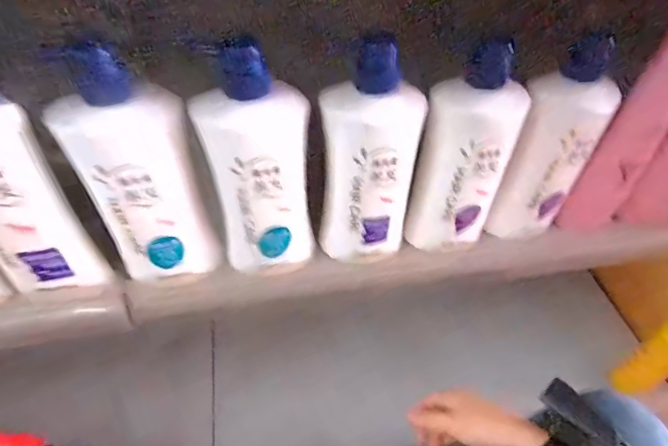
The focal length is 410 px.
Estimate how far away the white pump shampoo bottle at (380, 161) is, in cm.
37.8
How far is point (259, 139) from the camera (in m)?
0.332
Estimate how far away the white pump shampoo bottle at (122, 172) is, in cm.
33.7
